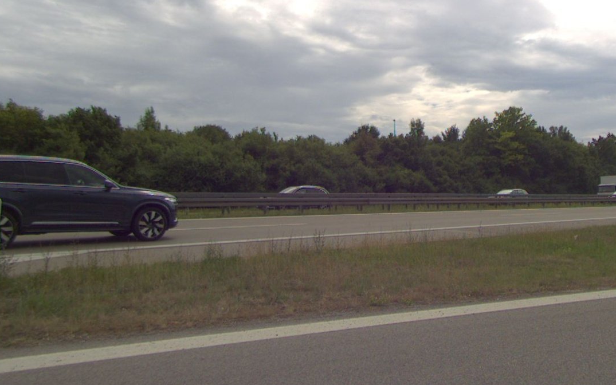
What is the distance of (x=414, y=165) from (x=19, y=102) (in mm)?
38409

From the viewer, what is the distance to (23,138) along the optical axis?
4025cm

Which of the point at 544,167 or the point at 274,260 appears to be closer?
the point at 274,260

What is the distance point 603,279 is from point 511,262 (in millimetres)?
2113

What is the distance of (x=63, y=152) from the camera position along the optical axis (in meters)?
36.9

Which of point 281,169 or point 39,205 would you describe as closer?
point 39,205

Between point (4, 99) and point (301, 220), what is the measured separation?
3089 centimetres

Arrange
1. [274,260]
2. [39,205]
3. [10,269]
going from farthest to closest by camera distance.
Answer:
[39,205] > [274,260] > [10,269]

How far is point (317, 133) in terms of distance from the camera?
6176cm

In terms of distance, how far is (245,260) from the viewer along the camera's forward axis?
869 cm

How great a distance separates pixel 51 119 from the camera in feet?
134

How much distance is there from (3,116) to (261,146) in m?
21.6

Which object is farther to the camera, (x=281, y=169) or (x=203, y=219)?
(x=281, y=169)

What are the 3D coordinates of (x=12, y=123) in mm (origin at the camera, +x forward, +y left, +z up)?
(40082, 19703, 4519)

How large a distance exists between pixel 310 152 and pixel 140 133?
16100mm

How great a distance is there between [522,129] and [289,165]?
127ft

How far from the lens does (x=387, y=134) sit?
64.2 m

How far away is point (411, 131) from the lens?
64284mm

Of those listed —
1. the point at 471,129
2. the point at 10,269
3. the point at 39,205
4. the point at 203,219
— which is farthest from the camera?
the point at 471,129

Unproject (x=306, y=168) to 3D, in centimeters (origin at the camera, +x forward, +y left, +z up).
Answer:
(4929, 6, 203)

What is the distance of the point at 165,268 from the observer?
8.22 m

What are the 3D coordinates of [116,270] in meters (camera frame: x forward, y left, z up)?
(8.02, 2.58, -1.01)

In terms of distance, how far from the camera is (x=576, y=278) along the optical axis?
7.55 metres
